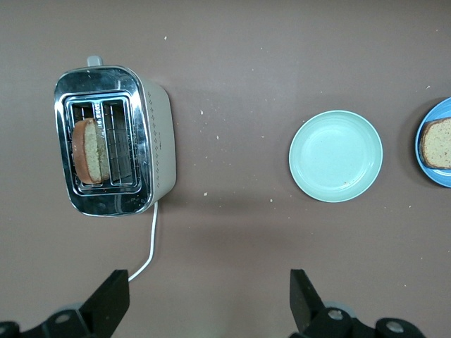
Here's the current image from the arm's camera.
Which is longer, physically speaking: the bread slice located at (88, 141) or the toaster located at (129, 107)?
toaster

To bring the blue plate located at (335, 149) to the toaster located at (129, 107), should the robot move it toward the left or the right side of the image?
left

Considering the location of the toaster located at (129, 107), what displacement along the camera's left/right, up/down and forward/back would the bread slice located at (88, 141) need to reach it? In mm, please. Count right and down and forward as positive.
(+57, -56, +17)

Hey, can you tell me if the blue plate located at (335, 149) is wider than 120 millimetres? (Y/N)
Y

